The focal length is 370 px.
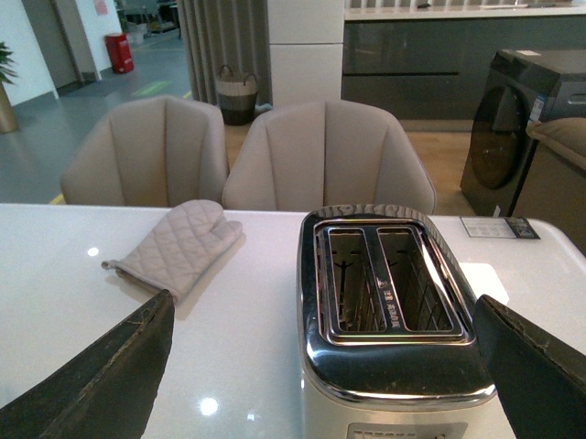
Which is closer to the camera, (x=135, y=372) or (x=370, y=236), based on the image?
(x=135, y=372)

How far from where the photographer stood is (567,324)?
52.7 cm

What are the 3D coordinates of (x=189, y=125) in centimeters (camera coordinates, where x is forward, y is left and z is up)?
(94.7, 26.8, 25.5)

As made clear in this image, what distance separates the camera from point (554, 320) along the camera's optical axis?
534 mm

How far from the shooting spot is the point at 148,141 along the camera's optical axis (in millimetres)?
989

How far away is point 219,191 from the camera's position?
0.899 meters

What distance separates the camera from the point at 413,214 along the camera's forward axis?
41.6cm

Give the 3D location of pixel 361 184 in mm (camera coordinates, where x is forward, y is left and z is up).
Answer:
(920, -171, 99)

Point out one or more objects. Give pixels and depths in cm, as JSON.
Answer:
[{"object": "small card", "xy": [498, 227], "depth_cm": 72.6}]

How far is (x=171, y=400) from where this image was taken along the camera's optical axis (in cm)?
43.5

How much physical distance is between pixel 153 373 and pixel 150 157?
100.7 cm

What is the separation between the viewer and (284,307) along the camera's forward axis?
560mm

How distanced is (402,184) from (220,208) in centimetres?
42.5

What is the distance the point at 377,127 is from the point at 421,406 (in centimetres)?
74.6

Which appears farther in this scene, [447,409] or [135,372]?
[447,409]

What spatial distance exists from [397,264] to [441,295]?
10.7 centimetres

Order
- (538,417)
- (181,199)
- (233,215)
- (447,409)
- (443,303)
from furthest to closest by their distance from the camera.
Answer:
(181,199), (233,215), (443,303), (447,409), (538,417)

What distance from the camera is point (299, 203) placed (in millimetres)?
941
